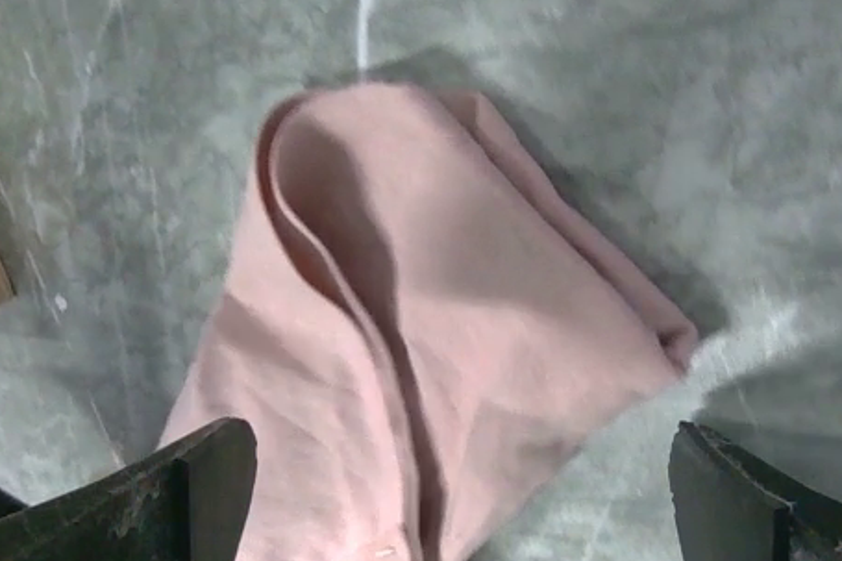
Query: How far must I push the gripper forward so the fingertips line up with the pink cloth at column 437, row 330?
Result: 2.3 centimetres.
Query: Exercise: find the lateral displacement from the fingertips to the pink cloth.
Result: Left by 0.6 centimetres.
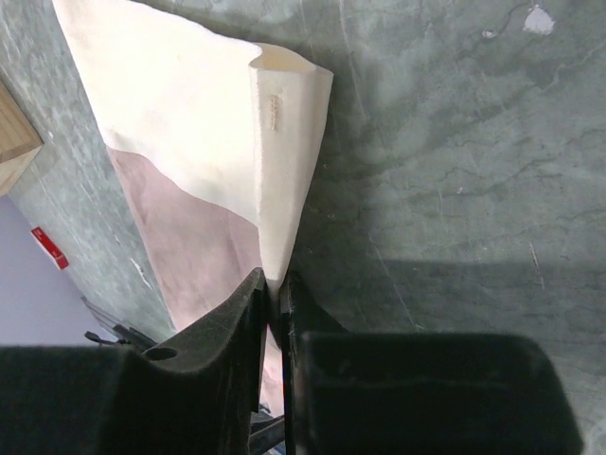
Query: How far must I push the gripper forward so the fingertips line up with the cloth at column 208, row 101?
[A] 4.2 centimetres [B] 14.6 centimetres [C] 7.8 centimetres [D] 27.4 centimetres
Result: [A]
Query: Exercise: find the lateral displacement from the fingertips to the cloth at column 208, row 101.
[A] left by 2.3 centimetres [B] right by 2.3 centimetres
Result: [A]
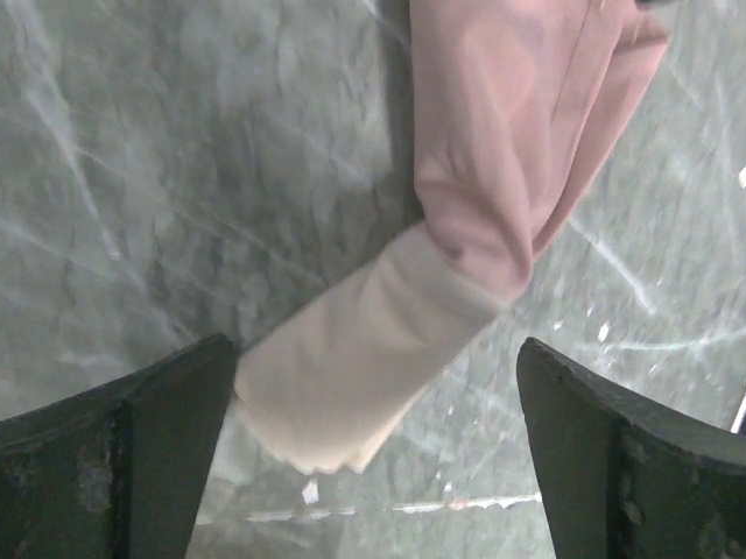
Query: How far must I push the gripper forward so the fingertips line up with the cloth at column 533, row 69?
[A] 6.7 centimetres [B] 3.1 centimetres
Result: [A]
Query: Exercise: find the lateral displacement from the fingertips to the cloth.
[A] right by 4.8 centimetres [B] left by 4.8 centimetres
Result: [A]
